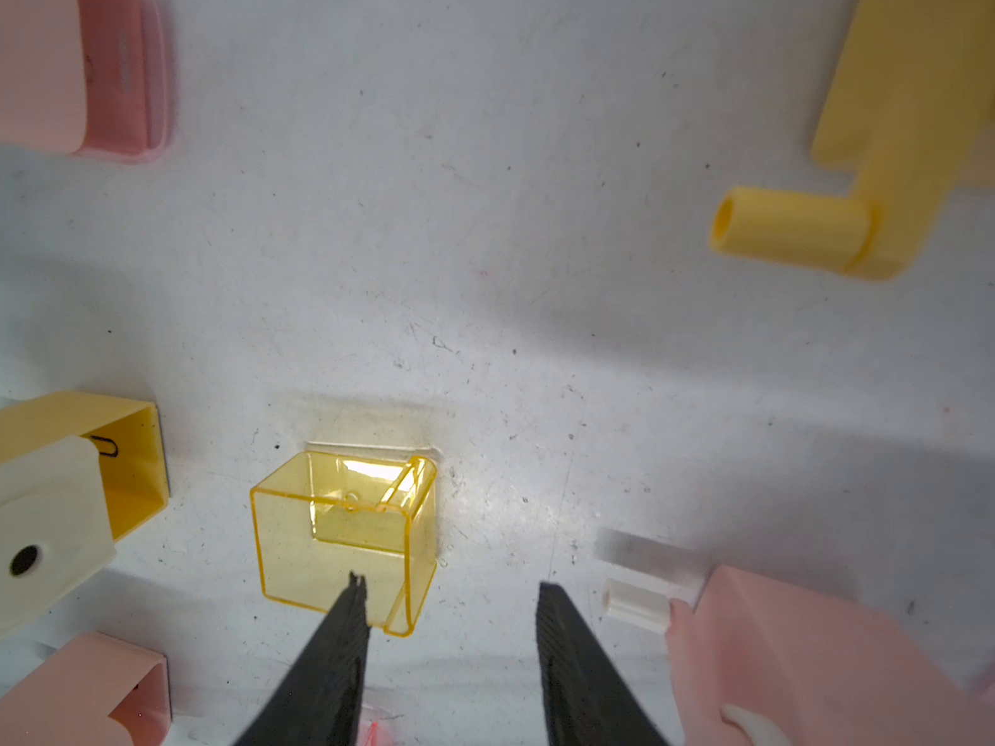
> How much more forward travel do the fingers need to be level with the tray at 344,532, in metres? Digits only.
0.064
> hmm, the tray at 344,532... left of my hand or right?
left
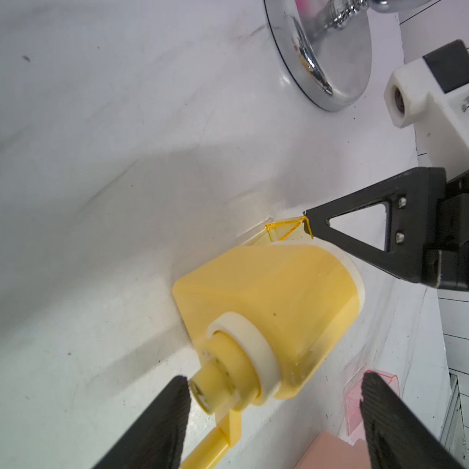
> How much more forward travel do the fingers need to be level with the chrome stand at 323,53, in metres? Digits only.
0.214
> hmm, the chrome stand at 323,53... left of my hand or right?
right
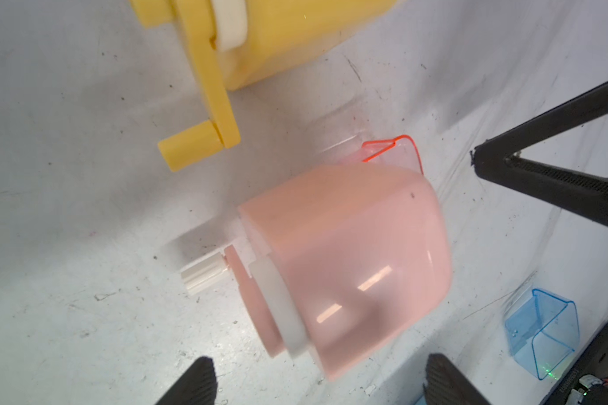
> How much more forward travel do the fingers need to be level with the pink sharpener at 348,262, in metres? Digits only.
0.010
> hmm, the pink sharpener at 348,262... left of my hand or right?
right
